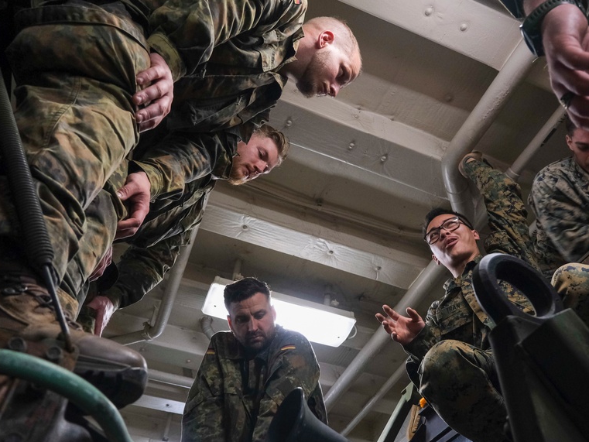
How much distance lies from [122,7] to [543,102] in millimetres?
2834

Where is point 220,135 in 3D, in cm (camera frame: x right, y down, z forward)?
(-32, -37, 251)

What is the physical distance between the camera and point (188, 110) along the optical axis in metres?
2.09

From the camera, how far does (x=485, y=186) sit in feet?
10.5

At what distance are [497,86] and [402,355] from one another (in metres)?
2.59

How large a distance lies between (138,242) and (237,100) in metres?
0.78

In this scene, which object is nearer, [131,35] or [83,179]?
[83,179]

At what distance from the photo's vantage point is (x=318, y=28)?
8.71ft

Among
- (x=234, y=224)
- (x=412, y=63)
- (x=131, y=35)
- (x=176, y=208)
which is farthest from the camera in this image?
(x=234, y=224)

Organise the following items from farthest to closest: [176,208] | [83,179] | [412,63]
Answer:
[412,63]
[176,208]
[83,179]

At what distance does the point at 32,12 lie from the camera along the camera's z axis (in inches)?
53.2

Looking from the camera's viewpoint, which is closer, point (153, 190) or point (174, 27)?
point (174, 27)

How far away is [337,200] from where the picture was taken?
4.30 metres

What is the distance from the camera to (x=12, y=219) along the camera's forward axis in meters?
0.96

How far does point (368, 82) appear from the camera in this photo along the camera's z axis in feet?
11.9

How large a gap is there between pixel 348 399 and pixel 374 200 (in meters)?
2.39

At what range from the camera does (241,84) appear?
2.12 meters

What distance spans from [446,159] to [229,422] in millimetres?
2037

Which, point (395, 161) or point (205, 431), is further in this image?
point (395, 161)

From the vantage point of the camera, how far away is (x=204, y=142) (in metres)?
2.42

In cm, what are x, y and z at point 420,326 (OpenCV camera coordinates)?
(60, 50, 269)

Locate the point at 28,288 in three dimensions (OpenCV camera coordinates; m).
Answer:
(-0.42, 0.11, 0.94)

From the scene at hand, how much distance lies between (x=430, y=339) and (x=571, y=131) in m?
1.35
